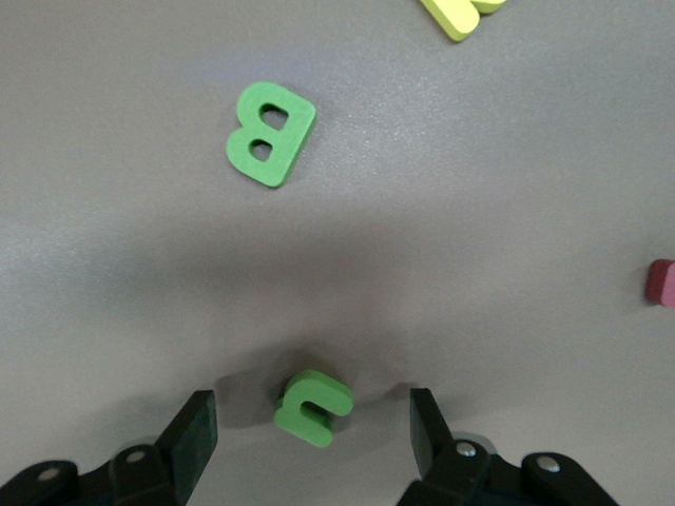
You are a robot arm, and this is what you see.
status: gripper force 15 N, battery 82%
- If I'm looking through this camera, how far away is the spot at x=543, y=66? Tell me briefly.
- 0.139m.
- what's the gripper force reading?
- 15 N
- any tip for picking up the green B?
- grip it lightly by its outer edges
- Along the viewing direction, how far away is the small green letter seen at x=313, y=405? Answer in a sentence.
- The camera is 0.156m from the small green letter seen at x=313, y=405.
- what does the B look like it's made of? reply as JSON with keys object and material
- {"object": "B", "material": "foam"}
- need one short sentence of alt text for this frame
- Colorful letter-shaped pieces lie on a gray surface in front of a black two-fingered gripper.
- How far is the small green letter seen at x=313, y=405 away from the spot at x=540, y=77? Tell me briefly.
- ~0.144m
